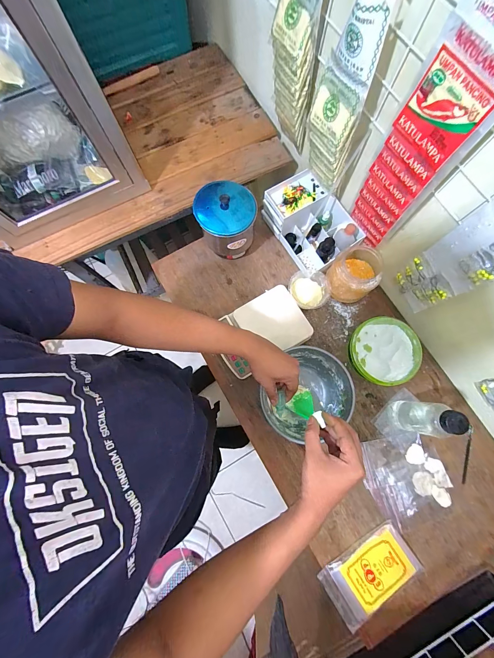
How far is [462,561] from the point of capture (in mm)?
591

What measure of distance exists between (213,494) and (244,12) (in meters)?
1.679

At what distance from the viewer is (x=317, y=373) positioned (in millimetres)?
676

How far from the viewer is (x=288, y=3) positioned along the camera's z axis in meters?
0.463

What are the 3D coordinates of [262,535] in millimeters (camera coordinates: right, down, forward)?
(20, 274, 367)

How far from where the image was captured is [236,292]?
0.733 meters

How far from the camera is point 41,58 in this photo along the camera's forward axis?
0.433m

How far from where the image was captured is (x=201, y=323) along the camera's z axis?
0.437m

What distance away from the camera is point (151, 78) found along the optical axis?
2.454 ft

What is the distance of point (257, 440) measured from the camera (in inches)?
26.39

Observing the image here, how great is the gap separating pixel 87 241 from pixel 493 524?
1.118 m

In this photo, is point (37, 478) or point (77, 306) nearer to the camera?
point (37, 478)

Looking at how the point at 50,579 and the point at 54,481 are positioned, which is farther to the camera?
the point at 54,481

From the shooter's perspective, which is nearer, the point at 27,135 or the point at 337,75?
the point at 337,75

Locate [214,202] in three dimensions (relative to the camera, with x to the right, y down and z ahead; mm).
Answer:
(-75, -292, 637)

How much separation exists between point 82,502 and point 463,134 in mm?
577

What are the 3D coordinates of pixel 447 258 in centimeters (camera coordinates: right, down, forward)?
(34.4, -12.1, 47.5)

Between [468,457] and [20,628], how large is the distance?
0.808 meters

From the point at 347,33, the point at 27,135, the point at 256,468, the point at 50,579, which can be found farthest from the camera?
the point at 256,468

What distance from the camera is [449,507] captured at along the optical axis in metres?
0.615

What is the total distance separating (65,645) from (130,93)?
1.030m

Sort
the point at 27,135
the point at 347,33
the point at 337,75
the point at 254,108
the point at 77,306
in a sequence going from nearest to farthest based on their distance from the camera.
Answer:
1. the point at 77,306
2. the point at 347,33
3. the point at 337,75
4. the point at 27,135
5. the point at 254,108

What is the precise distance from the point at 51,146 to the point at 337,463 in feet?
2.696
